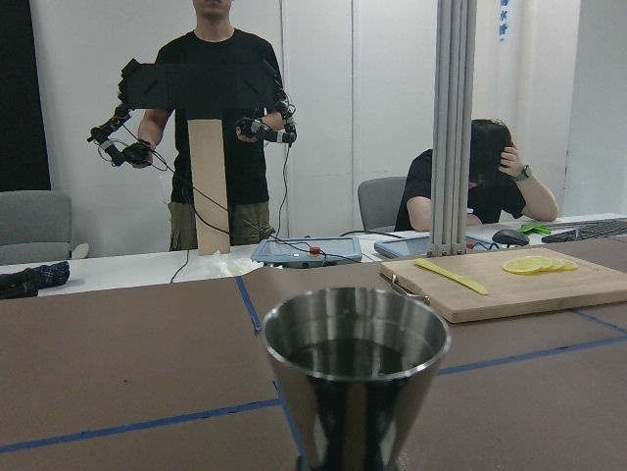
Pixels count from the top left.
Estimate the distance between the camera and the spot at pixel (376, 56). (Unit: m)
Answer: Around 2.7m.
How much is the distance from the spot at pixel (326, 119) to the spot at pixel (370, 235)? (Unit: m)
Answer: Around 1.4m, point to point.
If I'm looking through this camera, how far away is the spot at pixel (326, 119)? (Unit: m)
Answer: Roughly 2.7m.
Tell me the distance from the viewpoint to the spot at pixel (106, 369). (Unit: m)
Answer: Somewhere near 0.5m.
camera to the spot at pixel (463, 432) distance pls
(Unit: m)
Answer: I'd say 0.4m.
